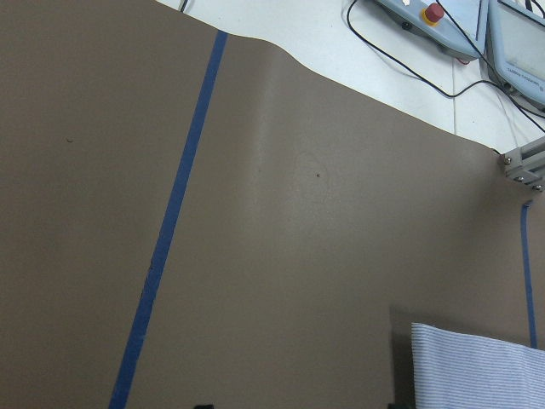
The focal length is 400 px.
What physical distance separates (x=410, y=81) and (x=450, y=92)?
89 millimetres

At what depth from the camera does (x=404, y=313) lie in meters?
0.367

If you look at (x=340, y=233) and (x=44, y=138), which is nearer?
(x=44, y=138)

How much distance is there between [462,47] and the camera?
0.676m

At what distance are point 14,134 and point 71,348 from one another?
0.510 ft

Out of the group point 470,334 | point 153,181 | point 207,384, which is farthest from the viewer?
point 470,334

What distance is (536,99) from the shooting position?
2.392 ft

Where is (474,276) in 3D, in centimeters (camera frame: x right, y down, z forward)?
(21.2, 7.3, 41.6)

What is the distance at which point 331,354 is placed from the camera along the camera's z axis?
0.326m

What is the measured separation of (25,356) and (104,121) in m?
0.174

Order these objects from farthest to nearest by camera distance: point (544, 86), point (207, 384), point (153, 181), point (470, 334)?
point (544, 86), point (470, 334), point (153, 181), point (207, 384)

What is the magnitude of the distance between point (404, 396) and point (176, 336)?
8.05 inches

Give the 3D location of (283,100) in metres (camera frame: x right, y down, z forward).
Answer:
(0.010, -0.103, 0.386)

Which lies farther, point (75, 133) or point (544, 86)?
point (544, 86)

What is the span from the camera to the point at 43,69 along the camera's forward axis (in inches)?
11.93

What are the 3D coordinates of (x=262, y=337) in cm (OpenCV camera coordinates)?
(-0.8, 10.1, 30.6)

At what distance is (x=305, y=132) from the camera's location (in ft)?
1.264

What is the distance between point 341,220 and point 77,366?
240 millimetres

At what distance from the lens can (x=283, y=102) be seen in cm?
38.5

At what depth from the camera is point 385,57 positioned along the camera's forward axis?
63.5cm

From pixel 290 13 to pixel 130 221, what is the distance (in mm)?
432

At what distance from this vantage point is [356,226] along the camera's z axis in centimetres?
37.5

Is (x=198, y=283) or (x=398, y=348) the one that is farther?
(x=398, y=348)
